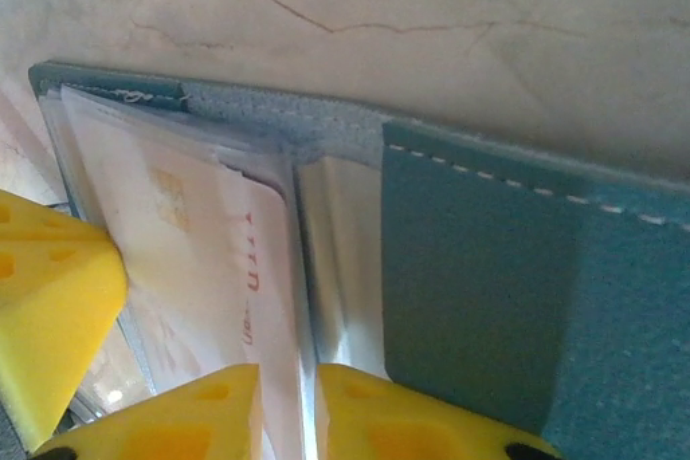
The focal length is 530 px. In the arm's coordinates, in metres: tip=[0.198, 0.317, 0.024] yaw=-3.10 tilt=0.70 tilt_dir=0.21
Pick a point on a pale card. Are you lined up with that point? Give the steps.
Pale card: pixel (218, 256)
Where the gripper would land if it went straight down: (291, 385)
Offset right in the image ~ -0.016 m
Offset up in the image ~ 0.022 m
Image right, in the arm's axes = (cos(yaw), sin(yaw)) = (cos(-3.10), sin(-3.10)) = (-0.999, -0.042)
Image up, in the arm's axes = (-sin(yaw), cos(yaw)) = (0.042, -0.999)
Move = offset right * image right + offset up * image up = -0.016 * (-0.999, -0.042) + 0.022 * (0.042, -0.999) = (0.017, -0.021) m
Target = tip + move = (0.198, 0.317) + (0.017, -0.021) = (0.215, 0.296) m
Length of the move = sqrt(0.017**2 + (-0.021)**2) = 0.027 m
Lined up (within 0.02 m)? 0.027 >= 0.02, so no
